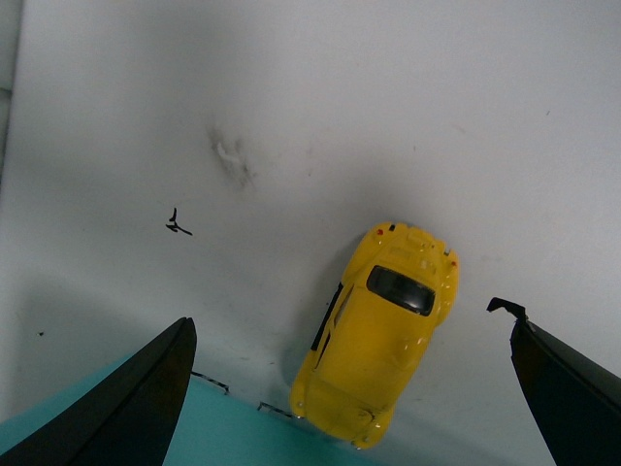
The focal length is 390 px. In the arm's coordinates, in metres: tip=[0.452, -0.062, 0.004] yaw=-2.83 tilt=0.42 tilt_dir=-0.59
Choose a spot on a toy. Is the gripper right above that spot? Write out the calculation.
Toy: at (395, 295)
Going straight down, the gripper lands at: (368, 268)
Error right in the picture ≈ 0.011 m
Error up in the picture ≈ -0.008 m
Picture right, in the arm's axes = (cos(yaw), sin(yaw)) = (cos(-2.83), sin(-2.83)) = (-0.952, -0.307)
Picture up, in the arm's axes = (-sin(yaw), cos(yaw)) = (0.307, -0.952)
Move = error right × picture right + error up × picture up = 0.011 × (-0.952, -0.307) + (-0.008) × (0.307, -0.952) = (-0.013, 0.004) m
Goal = tip + move = (0.452, -0.062) + (-0.013, 0.004) = (0.439, -0.058) m
Length of the move = √((-0.013)² + 0.004²) = 0.014 m
Lined up (within 0.02 m)? 0.014 < 0.02, so yes
